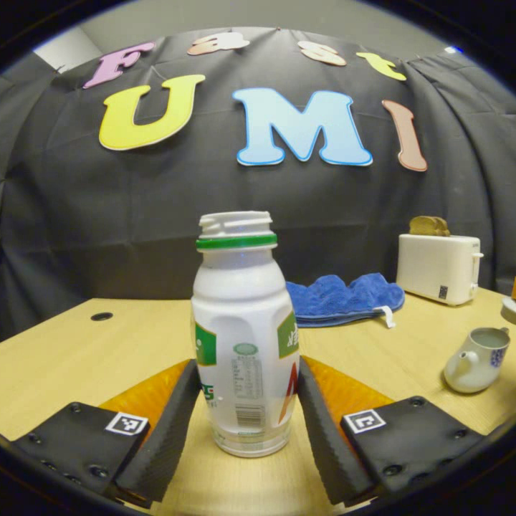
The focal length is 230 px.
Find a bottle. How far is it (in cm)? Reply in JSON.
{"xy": [246, 330], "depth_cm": 9.1}
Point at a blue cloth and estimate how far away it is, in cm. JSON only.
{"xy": [332, 303], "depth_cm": 41.5}
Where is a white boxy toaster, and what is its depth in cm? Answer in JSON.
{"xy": [437, 259], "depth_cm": 39.3}
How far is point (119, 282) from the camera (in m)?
0.60
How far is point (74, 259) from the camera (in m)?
0.60
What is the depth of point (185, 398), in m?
0.09
